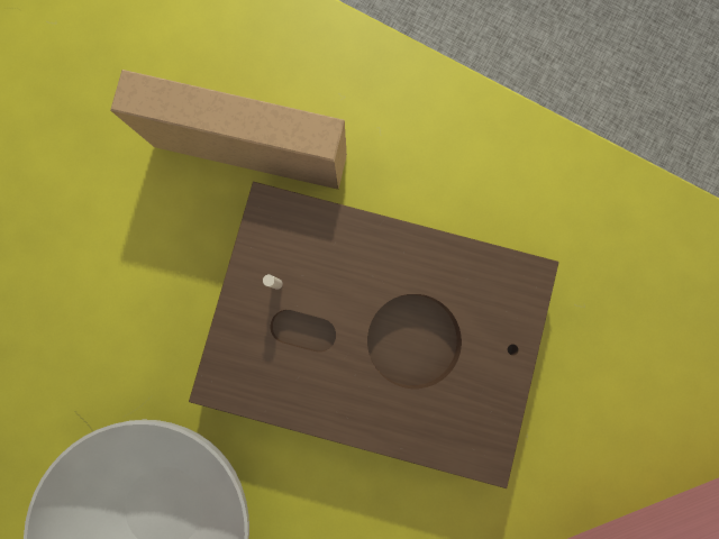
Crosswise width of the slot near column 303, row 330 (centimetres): 1.7
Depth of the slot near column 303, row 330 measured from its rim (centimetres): 0.8
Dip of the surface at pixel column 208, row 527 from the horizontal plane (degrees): 30
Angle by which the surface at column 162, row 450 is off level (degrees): 34
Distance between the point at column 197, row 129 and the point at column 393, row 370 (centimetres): 15.4
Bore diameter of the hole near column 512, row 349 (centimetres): 0.6
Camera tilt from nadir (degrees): 5
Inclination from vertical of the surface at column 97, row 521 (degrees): 55
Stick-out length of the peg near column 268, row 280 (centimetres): 2.5
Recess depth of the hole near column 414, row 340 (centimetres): 1.3
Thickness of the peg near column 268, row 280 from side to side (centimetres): 0.5
